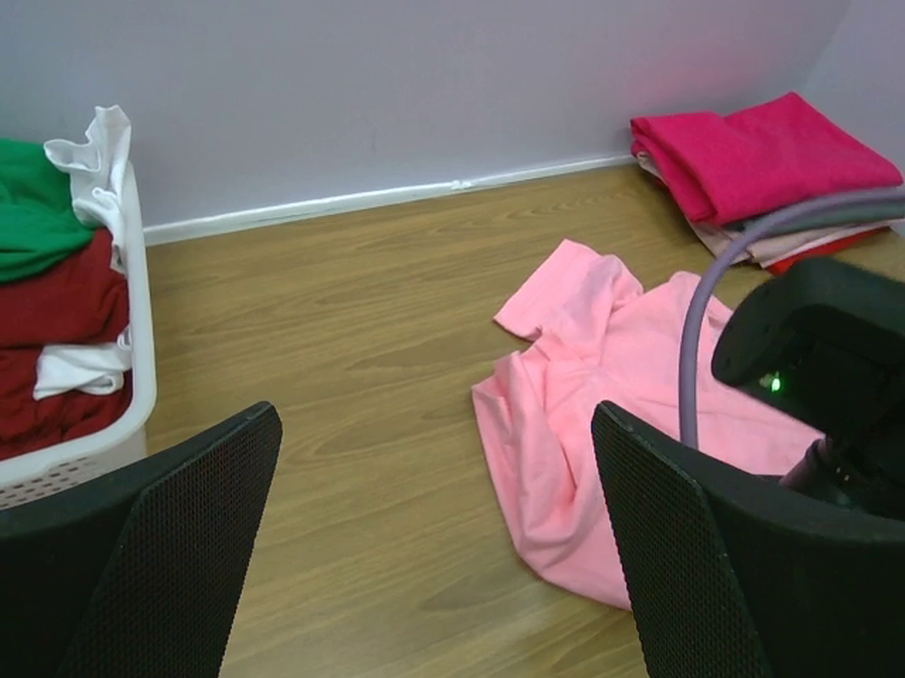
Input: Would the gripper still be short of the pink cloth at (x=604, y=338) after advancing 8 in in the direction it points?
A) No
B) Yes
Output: B)
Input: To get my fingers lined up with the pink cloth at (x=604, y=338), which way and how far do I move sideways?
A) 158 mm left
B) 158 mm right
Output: B)
